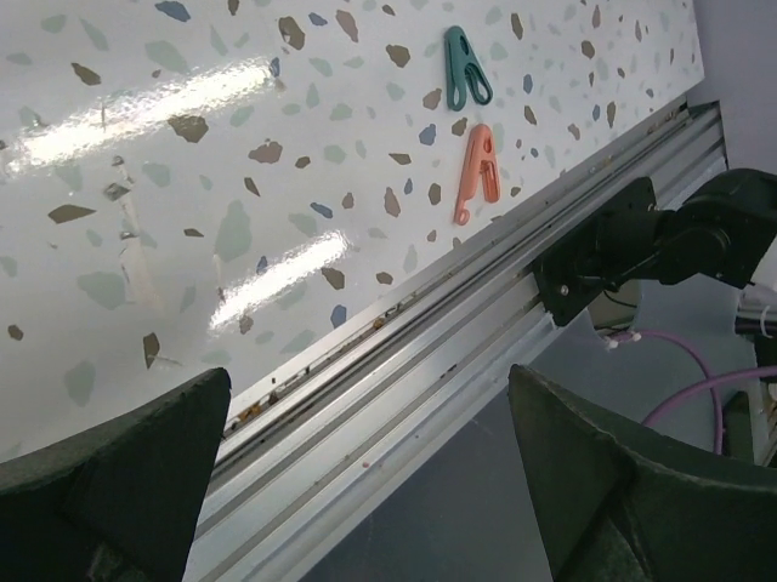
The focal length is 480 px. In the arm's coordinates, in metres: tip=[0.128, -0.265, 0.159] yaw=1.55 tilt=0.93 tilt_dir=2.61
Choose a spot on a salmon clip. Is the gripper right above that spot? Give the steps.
Salmon clip: pixel (477, 172)
Going straight down, the gripper lands at: (234, 323)
Error right in the picture: about 0.177 m
Error up in the picture: about 0.104 m
Picture right, in the arm's axes = (cos(yaw), sin(yaw)) = (cos(1.55), sin(1.55)) = (0.021, 1.000)
Picture up, in the arm's axes = (-sin(yaw), cos(yaw)) = (-1.000, 0.021)
Move = error right * picture right + error up * picture up = 0.177 * (0.021, 1.000) + 0.104 * (-1.000, 0.021) = (-0.100, 0.179) m
New position = tip + move = (0.128, -0.265) + (-0.100, 0.179) = (0.028, -0.086) m
Distance to move = sqrt((-0.100)^2 + 0.179^2) = 0.205 m
Lined up (within 0.02 m)? 0.205 >= 0.02, so no
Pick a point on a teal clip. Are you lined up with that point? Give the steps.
Teal clip: pixel (465, 83)
Going straight down, the gripper lands at: (234, 323)
Error right in the picture: about 0.160 m
Error up in the picture: about 0.165 m
Picture right, in the arm's axes = (cos(yaw), sin(yaw)) = (cos(1.55), sin(1.55)) = (0.021, 1.000)
Picture up, in the arm's axes = (-sin(yaw), cos(yaw)) = (-1.000, 0.021)
Move = error right * picture right + error up * picture up = 0.160 * (0.021, 1.000) + 0.165 * (-1.000, 0.021) = (-0.162, 0.163) m
New position = tip + move = (0.128, -0.265) + (-0.162, 0.163) = (-0.034, -0.102) m
Distance to move = sqrt((-0.162)^2 + 0.163^2) = 0.230 m
Lined up (within 0.02 m)? 0.230 >= 0.02, so no
